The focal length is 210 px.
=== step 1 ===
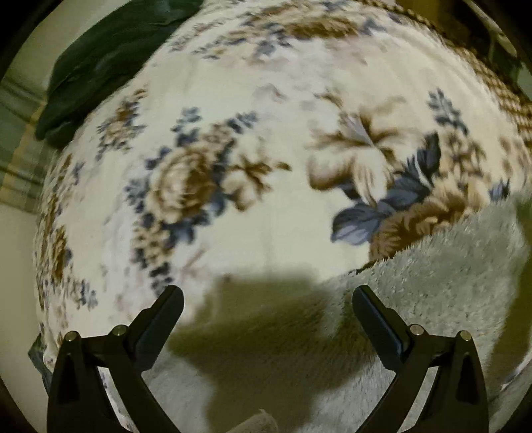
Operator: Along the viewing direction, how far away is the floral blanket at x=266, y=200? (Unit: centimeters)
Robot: Around 18.0 centimeters.
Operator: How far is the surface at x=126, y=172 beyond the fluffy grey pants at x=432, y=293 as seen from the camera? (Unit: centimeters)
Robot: I'd say 14.2 centimeters.
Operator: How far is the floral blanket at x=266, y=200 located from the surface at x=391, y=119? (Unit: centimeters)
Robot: 15.4 centimeters or so.
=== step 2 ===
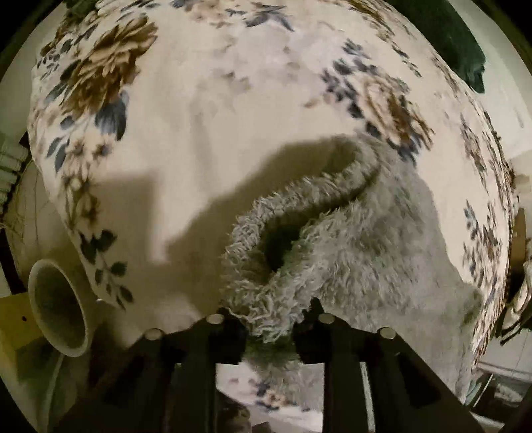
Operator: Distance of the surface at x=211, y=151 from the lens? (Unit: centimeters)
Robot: It's 13.5 centimeters away.
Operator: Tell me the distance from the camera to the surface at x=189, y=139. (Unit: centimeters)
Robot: Depth: 13.2 centimeters.
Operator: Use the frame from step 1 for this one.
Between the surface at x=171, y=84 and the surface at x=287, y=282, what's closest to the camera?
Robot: The surface at x=287, y=282 is the nearer one.
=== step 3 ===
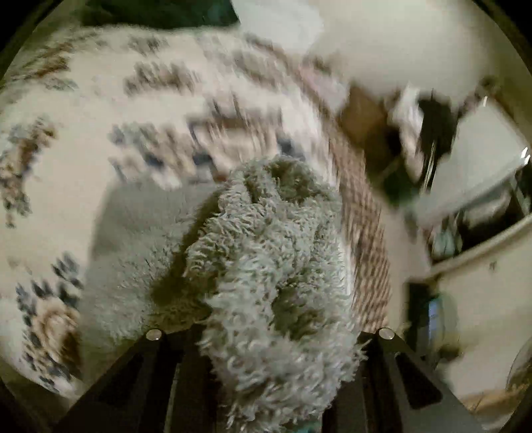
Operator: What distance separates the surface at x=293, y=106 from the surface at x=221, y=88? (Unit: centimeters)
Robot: Straight line: 24.0 centimeters.
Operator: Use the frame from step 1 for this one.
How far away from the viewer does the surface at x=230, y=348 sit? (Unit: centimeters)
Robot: About 15.8 centimeters from the camera.
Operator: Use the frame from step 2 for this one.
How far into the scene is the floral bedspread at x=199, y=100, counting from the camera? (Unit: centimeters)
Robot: Estimated at 13.0 centimeters.
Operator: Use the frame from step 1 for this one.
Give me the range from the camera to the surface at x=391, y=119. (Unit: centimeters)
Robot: That's 15.9 centimeters.
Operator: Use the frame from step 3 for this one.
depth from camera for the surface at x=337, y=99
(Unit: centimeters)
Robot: 135.8 centimeters or so.
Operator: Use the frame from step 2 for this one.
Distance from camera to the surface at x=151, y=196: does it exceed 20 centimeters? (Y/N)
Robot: N.
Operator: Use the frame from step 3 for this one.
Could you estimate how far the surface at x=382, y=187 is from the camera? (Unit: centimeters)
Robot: Approximately 193.0 centimeters.
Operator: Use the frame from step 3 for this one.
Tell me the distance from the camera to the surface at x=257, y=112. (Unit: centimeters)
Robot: Approximately 45.8 centimeters.
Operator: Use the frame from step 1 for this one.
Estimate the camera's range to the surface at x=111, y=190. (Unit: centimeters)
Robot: About 26.2 centimeters from the camera.
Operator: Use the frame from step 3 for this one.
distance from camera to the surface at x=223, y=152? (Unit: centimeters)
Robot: Roughly 34.5 centimeters.
